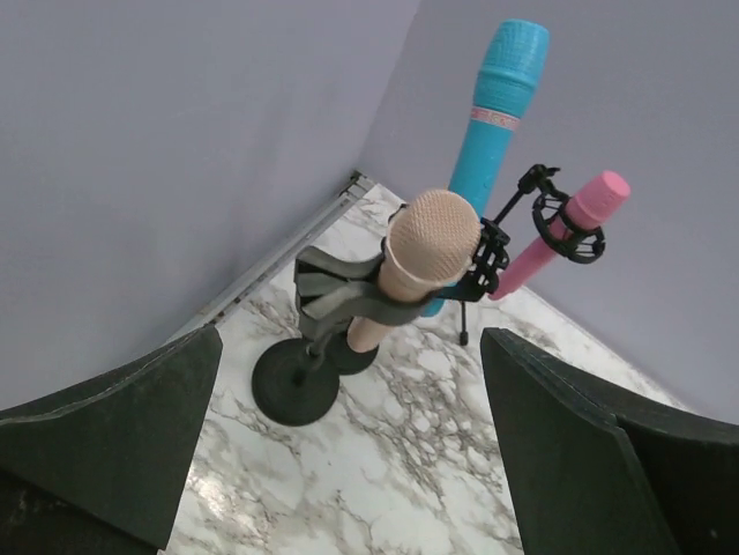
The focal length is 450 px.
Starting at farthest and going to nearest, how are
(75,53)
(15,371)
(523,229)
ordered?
(523,229) > (15,371) > (75,53)

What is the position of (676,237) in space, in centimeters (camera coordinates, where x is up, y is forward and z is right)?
(6.6, 64.6, 43.8)

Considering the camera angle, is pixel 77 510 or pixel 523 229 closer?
pixel 77 510

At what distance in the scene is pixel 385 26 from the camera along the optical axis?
1.902 feet

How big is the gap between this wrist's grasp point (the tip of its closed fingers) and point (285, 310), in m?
0.503

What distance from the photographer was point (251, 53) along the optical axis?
378 millimetres

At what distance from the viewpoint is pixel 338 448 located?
0.559 metres

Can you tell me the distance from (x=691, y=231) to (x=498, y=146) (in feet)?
1.518

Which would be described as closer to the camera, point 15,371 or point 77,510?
point 77,510

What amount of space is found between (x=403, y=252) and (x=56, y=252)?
0.853 feet

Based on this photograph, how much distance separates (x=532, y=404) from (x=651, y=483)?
44mm

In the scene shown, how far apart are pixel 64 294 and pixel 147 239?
0.084m

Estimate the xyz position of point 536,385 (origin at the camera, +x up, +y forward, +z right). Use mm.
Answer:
(-23, 102, 37)

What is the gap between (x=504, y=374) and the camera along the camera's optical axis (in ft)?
0.416

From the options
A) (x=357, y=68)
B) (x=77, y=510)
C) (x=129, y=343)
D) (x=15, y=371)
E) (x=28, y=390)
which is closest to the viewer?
(x=77, y=510)

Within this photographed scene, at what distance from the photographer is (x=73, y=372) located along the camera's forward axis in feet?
1.459

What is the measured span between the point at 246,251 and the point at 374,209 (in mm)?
261

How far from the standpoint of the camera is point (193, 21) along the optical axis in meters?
0.303

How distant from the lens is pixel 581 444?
0.266 feet

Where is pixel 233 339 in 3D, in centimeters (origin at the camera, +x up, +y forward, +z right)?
(-7.3, 59.0, -18.1)

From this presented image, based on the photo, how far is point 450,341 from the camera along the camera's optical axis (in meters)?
0.705

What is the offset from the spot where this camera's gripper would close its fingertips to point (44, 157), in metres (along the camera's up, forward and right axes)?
(0.094, 0.120, -0.191)

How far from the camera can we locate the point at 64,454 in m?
0.074

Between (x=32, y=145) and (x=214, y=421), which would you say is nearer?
(x=32, y=145)

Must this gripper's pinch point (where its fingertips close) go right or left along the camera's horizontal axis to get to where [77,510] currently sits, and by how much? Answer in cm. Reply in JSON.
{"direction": "left", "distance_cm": 4.5}

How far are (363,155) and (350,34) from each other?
1.108ft

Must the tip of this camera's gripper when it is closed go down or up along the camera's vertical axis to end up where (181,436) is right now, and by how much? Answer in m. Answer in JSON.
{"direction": "down", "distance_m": 0.022}
